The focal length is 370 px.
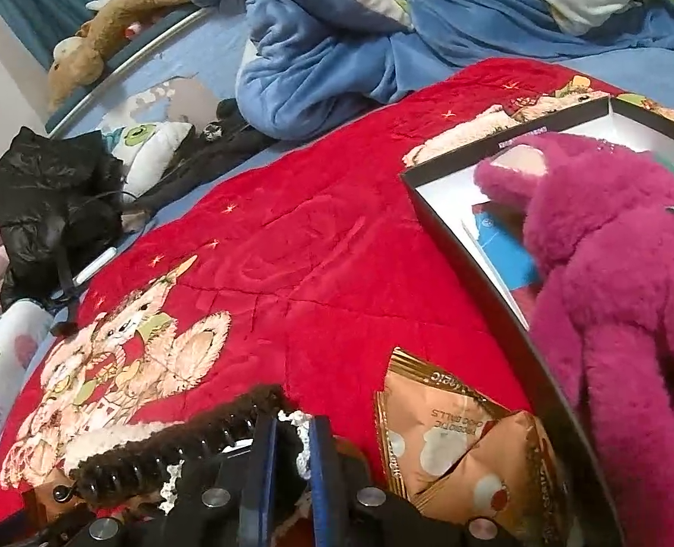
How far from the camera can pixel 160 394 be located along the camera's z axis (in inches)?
9.50

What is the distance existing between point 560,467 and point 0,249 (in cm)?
125.7

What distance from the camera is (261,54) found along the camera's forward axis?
0.66 metres

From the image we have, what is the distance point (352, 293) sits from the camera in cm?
24.2

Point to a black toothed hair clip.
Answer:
[186,446]

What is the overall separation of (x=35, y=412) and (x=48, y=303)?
0.41 metres

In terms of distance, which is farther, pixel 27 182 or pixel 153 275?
pixel 27 182

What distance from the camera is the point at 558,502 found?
82mm

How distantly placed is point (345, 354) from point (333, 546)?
14.2 centimetres

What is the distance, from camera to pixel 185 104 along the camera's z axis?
1066 mm

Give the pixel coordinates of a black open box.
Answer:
[471, 249]

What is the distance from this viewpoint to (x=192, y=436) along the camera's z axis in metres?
0.15

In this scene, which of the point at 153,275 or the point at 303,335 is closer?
the point at 303,335

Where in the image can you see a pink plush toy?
(649, 315)

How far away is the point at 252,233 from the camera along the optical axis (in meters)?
0.41

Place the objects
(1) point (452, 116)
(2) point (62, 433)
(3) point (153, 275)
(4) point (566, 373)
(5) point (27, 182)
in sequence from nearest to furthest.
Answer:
(4) point (566, 373)
(2) point (62, 433)
(1) point (452, 116)
(3) point (153, 275)
(5) point (27, 182)

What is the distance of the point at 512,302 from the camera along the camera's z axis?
166 millimetres

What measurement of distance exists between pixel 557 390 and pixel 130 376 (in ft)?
1.05

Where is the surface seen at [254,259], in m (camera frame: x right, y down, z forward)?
(-0.079, -0.015, 0.347)

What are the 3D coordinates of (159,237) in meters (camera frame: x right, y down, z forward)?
(-0.290, -0.067, 0.556)
